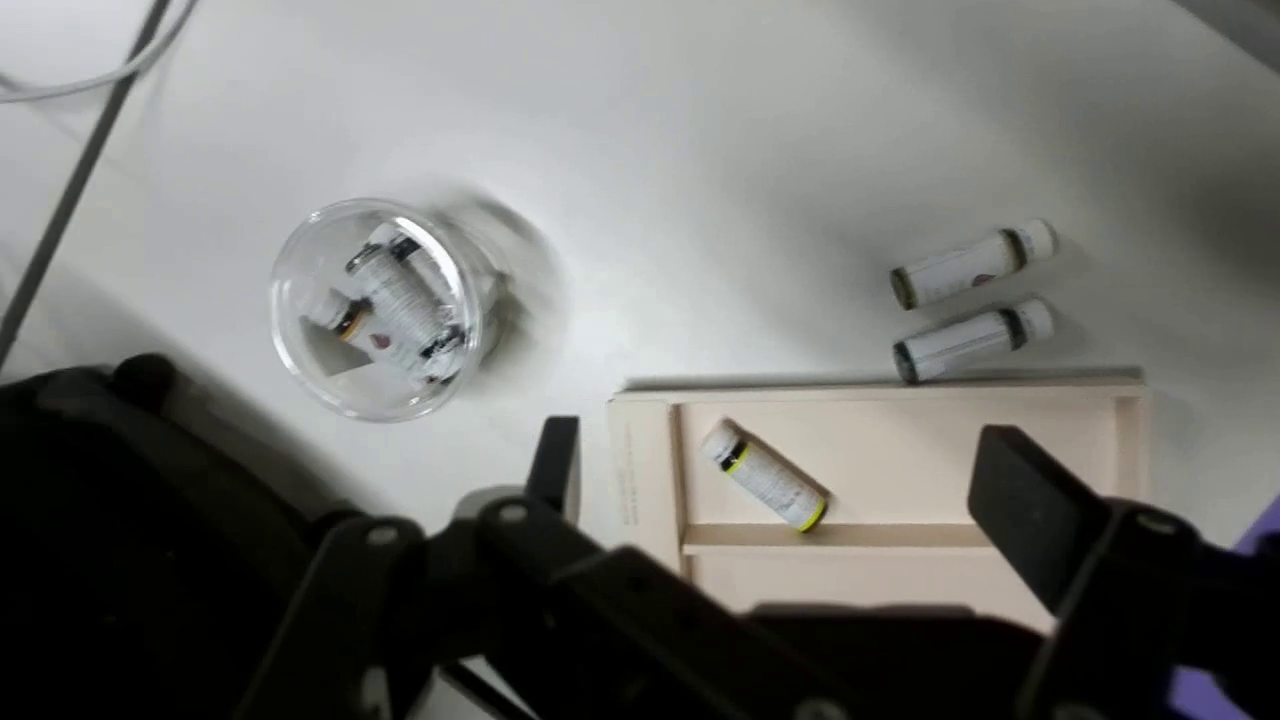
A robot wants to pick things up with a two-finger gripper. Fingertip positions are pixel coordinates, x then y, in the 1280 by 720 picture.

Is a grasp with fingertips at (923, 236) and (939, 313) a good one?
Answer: Yes

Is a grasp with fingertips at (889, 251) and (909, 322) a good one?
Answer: Yes

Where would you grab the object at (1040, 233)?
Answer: [[960, 227], [984, 294]]

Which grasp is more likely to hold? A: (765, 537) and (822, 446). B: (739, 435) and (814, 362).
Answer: A

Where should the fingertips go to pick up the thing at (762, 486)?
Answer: [[741, 497], [787, 442]]

